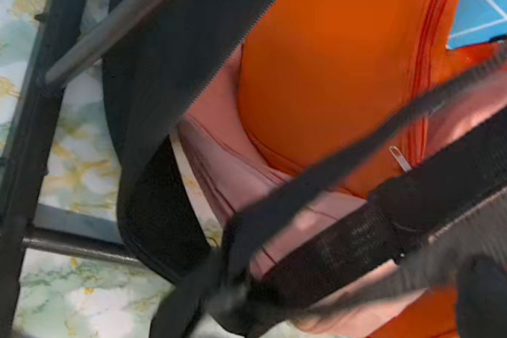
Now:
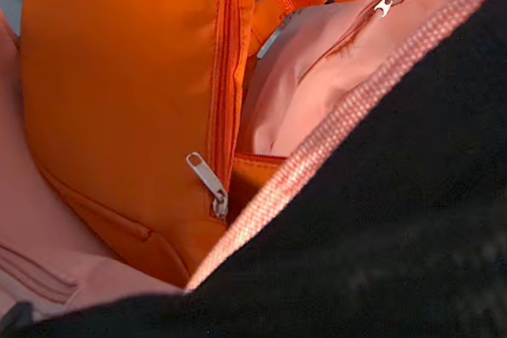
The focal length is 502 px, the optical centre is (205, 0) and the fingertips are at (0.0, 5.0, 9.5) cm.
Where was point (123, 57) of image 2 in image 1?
[329, 71]
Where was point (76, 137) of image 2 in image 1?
[284, 122]
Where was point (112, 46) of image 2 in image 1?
[321, 61]
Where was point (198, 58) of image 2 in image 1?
[391, 84]
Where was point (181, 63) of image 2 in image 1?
[376, 85]
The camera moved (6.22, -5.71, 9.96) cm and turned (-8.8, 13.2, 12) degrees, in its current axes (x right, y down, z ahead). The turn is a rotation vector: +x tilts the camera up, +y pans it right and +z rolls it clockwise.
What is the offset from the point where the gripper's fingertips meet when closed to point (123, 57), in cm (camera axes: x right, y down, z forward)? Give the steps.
In image 1: (329, 71)
Lens distortion: small
Corrected for the turn = (329, 71) rotated by (8.8, -13.2, -12) degrees = (215, -22)
Disparity in x = 215 − 123 = 92 px
Pixels from centre = 215 − 205 = 10 px
Depth = (focal length × move right − pixels from centre × move ahead) / disparity = (502 × 6.22 − 10 × 9.96) / 92 = (3122.44 − 99.6) / 92 = 3022.84 / 92 = 32.9 cm
Right of the camera ≈ -5.4 cm
Down from the camera ≈ 3.5 cm
Offset = (right, down, depth) − fingertips = (-5.4, 3.5, 32.9) − (0.0, 5.0, 9.5) = (-5.4, -1.5, 23.4) cm
Between the fingers? no
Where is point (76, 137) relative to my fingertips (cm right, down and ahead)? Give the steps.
In image 1: (284, 122)
Lens distortion: small
Corrected for the turn = (284, 122) rotated by (8.8, -13.2, -12) degrees = (183, 35)
Disparity in x = 183 − 76 = 107 px
Pixels from centre = 183 − 205 = -22 px
Depth = (focal length × move right − pixels from centre × move ahead) / disparity = (502 × 6.22 − (-22) × 9.96) / 107 = (3122.44 − (-219.12)) / 107 = 3341.56 / 107 = 31.2 cm
Right of the camera ≈ -8.1 cm
Down from the camera ≈ 8.0 cm
Offset = (right, down, depth) − fingertips = (-8.1, 8.0, 31.2) − (0.0, 5.0, 9.5) = (-8.1, 3.0, 21.7) cm
Between the fingers? no
